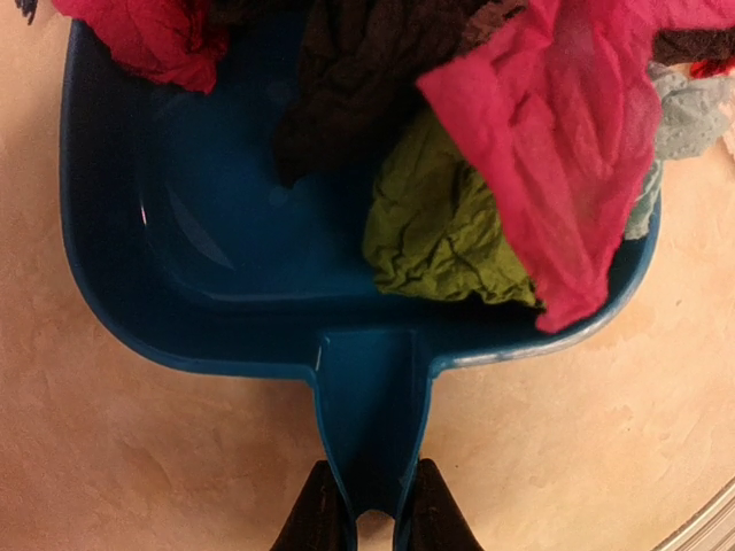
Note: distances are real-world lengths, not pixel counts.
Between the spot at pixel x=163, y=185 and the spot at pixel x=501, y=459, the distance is 108mm.
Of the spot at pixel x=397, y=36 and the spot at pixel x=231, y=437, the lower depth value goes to the spot at pixel x=397, y=36.
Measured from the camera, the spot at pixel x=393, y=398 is 77mm away.
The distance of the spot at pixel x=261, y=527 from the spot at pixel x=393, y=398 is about 63mm.
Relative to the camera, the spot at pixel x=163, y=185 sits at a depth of 84mm.
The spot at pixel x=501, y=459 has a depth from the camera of 96mm.
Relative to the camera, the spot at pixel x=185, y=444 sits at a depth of 93mm.
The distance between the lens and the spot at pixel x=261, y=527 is 98mm.
